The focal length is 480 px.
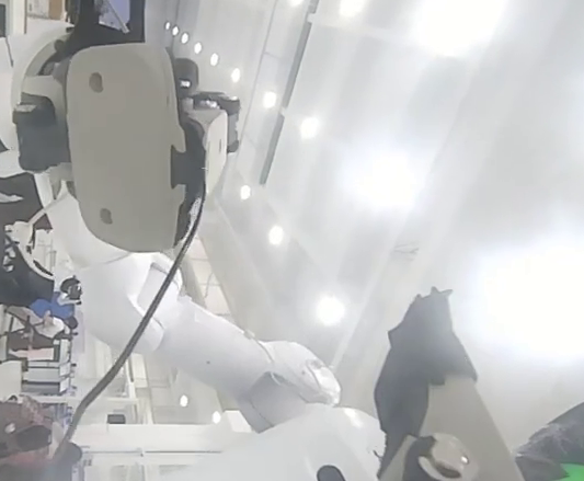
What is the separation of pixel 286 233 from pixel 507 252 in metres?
2.561

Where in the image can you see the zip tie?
(124, 358)

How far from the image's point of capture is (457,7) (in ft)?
16.618

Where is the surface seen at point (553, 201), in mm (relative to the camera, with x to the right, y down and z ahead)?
(1890, -260, 4420)

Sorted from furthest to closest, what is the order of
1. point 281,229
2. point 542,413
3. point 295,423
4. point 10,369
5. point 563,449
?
point 281,229 → point 10,369 → point 542,413 → point 563,449 → point 295,423

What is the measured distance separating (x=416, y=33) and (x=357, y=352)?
3220 mm

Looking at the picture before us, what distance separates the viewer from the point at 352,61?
19.264ft

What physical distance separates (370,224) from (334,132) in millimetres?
1197

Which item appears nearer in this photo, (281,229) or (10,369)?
(10,369)

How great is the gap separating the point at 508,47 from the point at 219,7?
3.682 meters

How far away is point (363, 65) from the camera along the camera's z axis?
576.5 cm

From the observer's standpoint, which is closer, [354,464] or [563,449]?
[354,464]

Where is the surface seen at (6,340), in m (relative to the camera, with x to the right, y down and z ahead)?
(-3.278, 1.140, 4.920)

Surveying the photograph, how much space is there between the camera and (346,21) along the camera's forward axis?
5.988m

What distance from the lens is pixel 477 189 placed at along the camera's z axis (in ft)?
15.801

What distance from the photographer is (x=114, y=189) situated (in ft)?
0.479

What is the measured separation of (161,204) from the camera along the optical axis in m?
0.140

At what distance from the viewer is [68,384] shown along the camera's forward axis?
5.313 meters
